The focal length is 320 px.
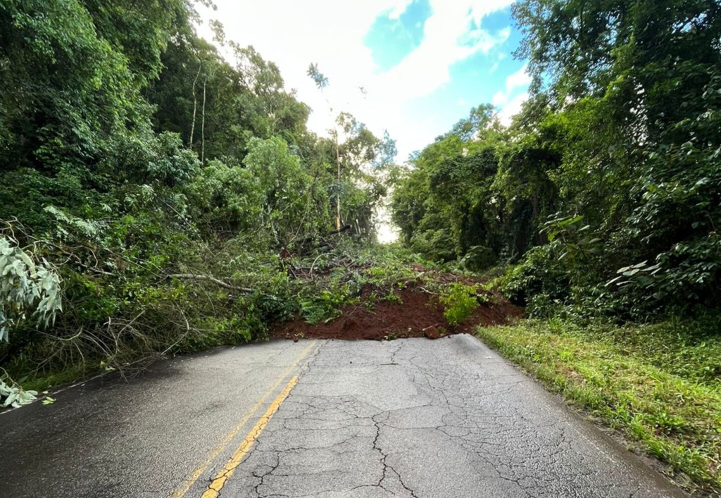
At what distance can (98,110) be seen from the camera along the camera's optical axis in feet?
29.6

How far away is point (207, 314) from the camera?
22.3 ft

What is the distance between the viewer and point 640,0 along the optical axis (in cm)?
676

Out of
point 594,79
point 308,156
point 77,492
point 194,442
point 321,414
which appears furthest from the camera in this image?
point 308,156

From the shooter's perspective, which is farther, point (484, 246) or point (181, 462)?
point (484, 246)

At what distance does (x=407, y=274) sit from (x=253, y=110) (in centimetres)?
1901

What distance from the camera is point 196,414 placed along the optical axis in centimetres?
329

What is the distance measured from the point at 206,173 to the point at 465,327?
1148 cm

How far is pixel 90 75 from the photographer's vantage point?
7891 millimetres

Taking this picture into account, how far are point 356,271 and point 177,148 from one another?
7.40 meters

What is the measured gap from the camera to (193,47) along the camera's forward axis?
18594mm

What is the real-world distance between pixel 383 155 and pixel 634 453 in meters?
30.8

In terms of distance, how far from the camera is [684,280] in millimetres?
5172

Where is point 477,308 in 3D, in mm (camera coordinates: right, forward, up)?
(2929, 7941, -1478)

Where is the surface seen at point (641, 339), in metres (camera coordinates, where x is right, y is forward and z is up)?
(4.45, 5.04, -1.43)

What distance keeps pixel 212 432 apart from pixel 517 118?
16.1m

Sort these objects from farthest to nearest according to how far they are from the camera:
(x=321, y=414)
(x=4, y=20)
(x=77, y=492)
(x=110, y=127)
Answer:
(x=110, y=127) > (x=4, y=20) > (x=321, y=414) > (x=77, y=492)

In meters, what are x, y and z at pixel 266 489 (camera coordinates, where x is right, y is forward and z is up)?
(-0.63, 2.12, -1.61)

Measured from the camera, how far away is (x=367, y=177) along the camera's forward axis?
30.5 m

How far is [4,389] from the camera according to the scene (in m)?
3.24

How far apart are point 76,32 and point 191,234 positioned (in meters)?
5.21

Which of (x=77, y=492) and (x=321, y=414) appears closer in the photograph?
(x=77, y=492)

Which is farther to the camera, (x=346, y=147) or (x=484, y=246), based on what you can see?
(x=346, y=147)
